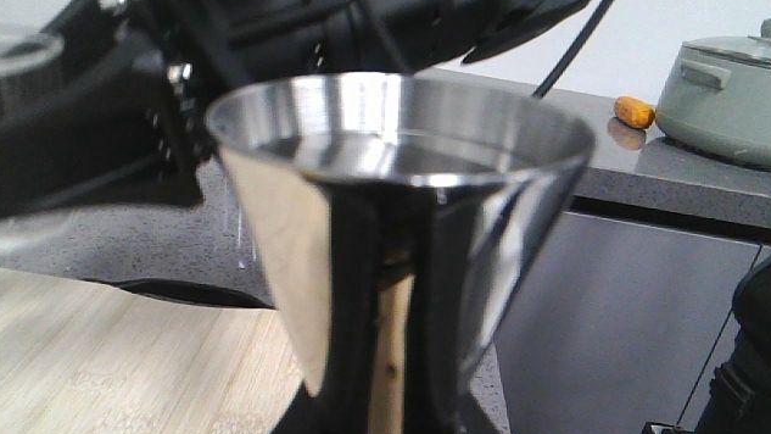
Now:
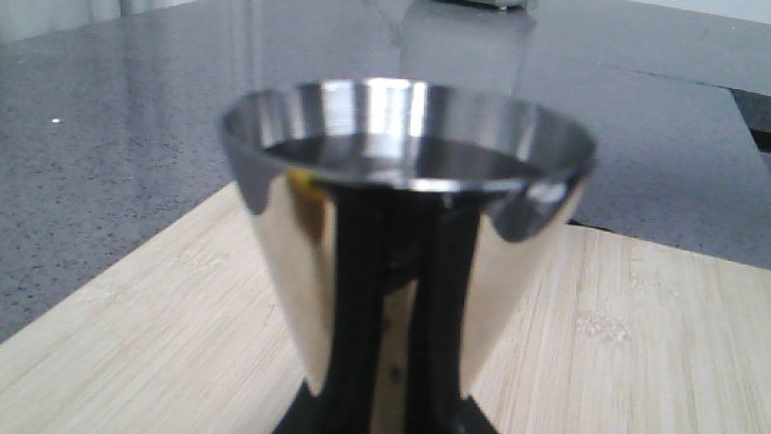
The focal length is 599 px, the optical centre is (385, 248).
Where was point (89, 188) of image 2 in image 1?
out of view
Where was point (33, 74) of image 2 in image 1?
out of view
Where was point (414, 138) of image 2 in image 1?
moved
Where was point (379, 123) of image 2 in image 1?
moved
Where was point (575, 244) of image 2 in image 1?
[244, 330]
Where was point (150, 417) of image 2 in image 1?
out of view
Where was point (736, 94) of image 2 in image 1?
hidden
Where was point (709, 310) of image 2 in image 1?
hidden
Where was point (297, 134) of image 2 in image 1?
moved
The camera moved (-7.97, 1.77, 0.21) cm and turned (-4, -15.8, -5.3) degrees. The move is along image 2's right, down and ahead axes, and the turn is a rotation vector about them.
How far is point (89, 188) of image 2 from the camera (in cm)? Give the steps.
Same point in image 1: out of view, so can't triangulate
Depth ≈ 32.8 cm
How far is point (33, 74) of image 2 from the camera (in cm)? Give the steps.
Same point in image 1: out of view, so can't triangulate
Depth ≈ 46.9 cm
